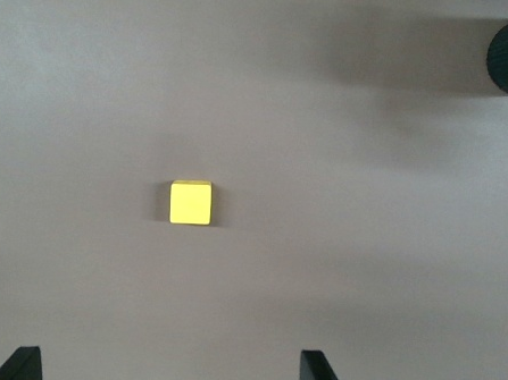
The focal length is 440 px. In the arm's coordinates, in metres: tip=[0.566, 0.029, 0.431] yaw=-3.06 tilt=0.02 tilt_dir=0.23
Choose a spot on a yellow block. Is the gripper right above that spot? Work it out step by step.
Yellow block: pixel (190, 194)
Where the gripper would land: (199, 212)
Offset right in the picture ≈ -0.011 m
Offset up in the picture ≈ 0.022 m
Picture right, in the arm's axes = (cos(yaw), sin(yaw)) = (cos(-3.06), sin(-3.06)) = (-0.997, -0.082)
Picture up, in the arm's axes = (-sin(yaw), cos(yaw)) = (0.082, -0.997)
Move = offset right · picture right + offset up · picture up = -0.011 · (-0.997, -0.082) + 0.022 · (0.082, -0.997) = (0.013, -0.021) m
New position = tip + move = (0.566, 0.029) + (0.013, -0.021) = (0.579, 0.008) m
Length of the move = √(0.013² + (-0.021)²) = 0.025 m
Lined up (within 0.02 m)? 0.025 ≥ 0.02, so no
